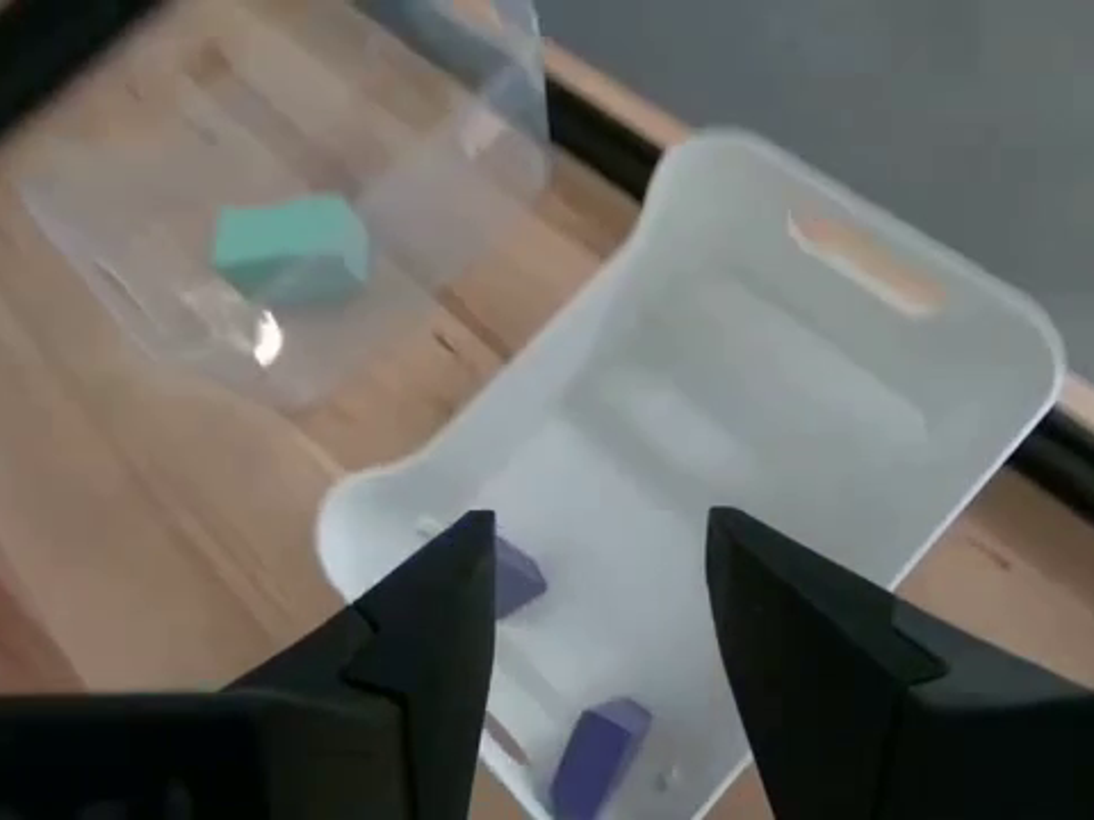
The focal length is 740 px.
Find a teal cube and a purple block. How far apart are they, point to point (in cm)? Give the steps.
Teal cube: at (322, 272), depth ≈ 27.1 cm
Purple block: at (609, 730), depth ≈ 19.2 cm
Gap across the image ≈ 16.7 cm
Depth gap = 27.1 - 19.2 = 7.9 cm
Distance = √(gap across the image² + depth gap²) = √(16.7² + 7.9²) = 18.5 cm
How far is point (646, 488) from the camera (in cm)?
29.1
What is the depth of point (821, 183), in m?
0.23
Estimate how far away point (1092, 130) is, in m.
1.24
